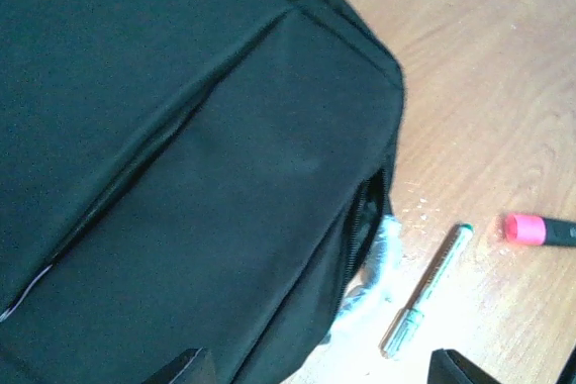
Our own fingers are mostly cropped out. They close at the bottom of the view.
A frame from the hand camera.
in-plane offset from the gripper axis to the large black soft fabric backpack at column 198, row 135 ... Left: 0.070m; up: 0.027m.
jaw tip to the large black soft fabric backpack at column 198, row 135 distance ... 0.170m.
